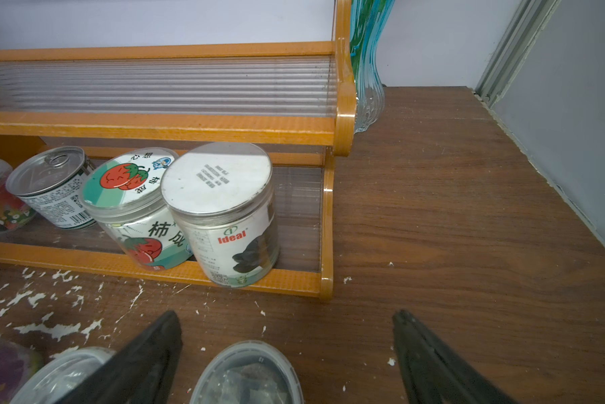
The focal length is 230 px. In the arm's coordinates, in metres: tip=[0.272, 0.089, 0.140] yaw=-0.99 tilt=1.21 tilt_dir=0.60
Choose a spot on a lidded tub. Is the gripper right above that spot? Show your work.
Lidded tub: pixel (246, 374)
Spot straight below the gripper: (290, 360)
Offset right in the picture ≈ -0.029 m
Offset up in the picture ≈ -0.007 m
Picture right, in the arm's axes = (cos(yaw), sin(yaw)) = (cos(-0.99), sin(-0.99)) = (0.549, -0.836)
Picture up, in the arm's axes = (-sin(yaw), cos(yaw)) = (0.836, 0.549)
Move = offset right * picture right + offset up * picture up = -0.029 * (0.549, -0.836) + (-0.007) * (0.836, 0.549) = (-0.022, 0.020) m
Goal = tip + move = (0.272, 0.089) + (-0.022, 0.020) = (0.250, 0.109) m
Length of the move = sqrt((-0.022)^2 + 0.020^2) = 0.030 m
Lined up (within 0.02 m)? 0.030 >= 0.02, so no
